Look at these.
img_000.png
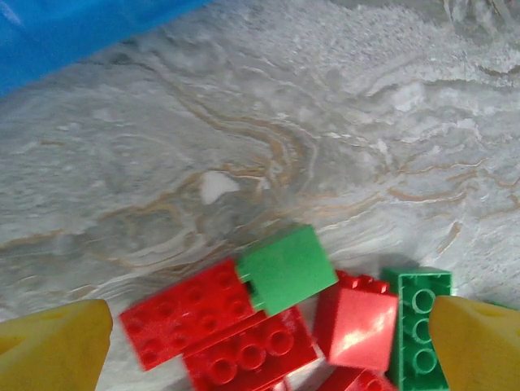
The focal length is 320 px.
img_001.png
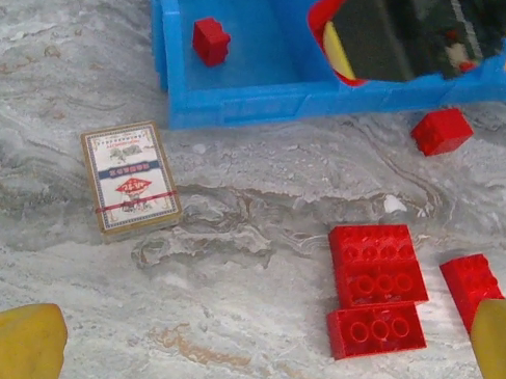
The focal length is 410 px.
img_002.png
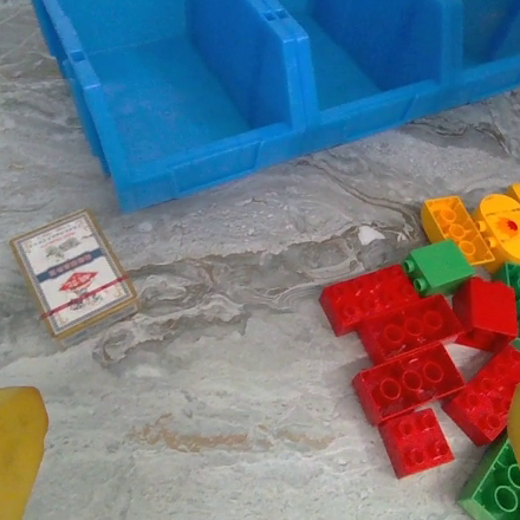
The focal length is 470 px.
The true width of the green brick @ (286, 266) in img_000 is 1.7 in.
